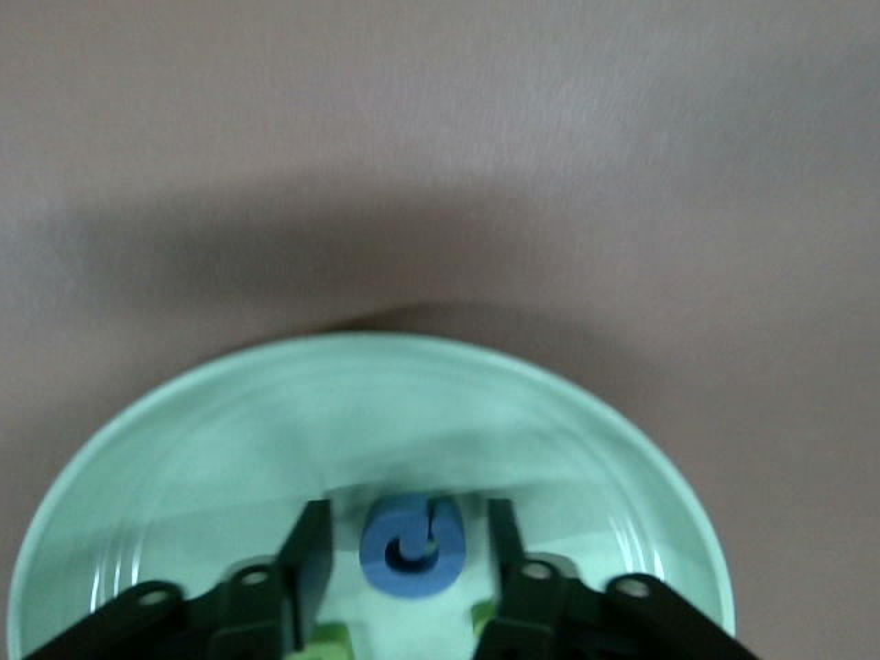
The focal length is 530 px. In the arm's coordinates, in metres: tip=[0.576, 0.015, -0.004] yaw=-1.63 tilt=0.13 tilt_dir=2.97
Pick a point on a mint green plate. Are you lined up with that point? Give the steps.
Mint green plate: at (194, 484)
Going straight down, the gripper lands at: (408, 525)
Offset right in the image: about -0.062 m
Offset up in the image: about 0.017 m
Image right, in the arm's axes = (cos(yaw), sin(yaw)) = (cos(-1.63), sin(-1.63)) = (-0.059, -0.998)
Image up, in the arm's axes = (-sin(yaw), cos(yaw)) = (0.998, -0.059)
Move = offset right * image right + offset up * image up = -0.062 * (-0.059, -0.998) + 0.017 * (0.998, -0.059) = (0.021, 0.061) m
Target = tip + move = (0.576, 0.015) + (0.021, 0.061) = (0.597, 0.076) m
Distance to move = sqrt(0.021^2 + 0.061^2) = 0.065 m
Lined up (within 0.02 m)? 0.065 >= 0.02, so no
